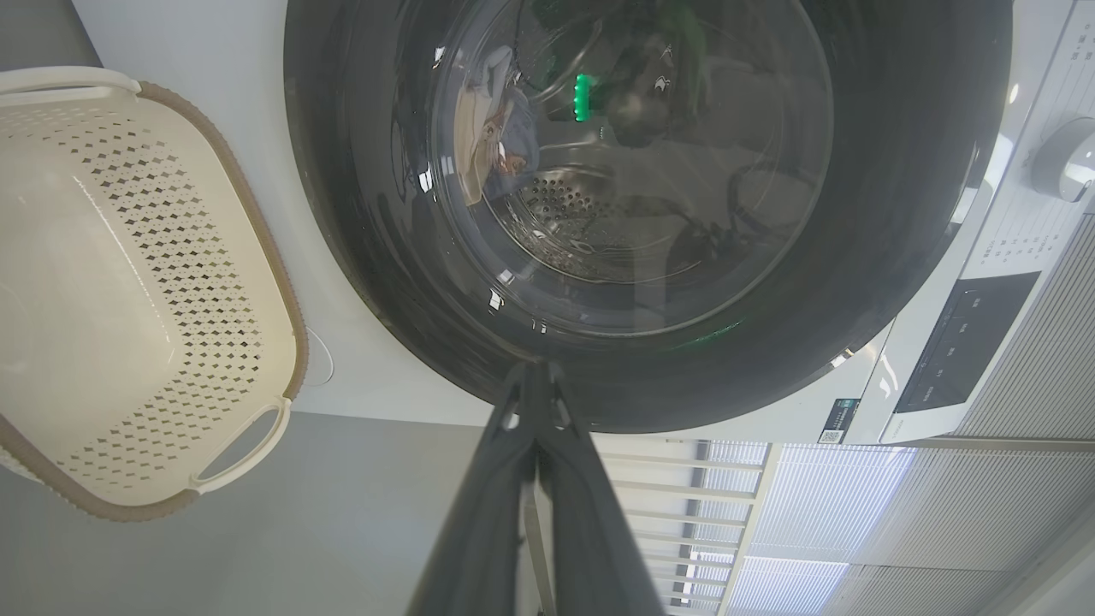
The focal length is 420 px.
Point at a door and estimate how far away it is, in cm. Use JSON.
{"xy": [899, 257], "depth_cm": 26.7}
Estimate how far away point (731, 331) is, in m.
0.34
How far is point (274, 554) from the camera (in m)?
0.53
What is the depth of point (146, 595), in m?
0.38
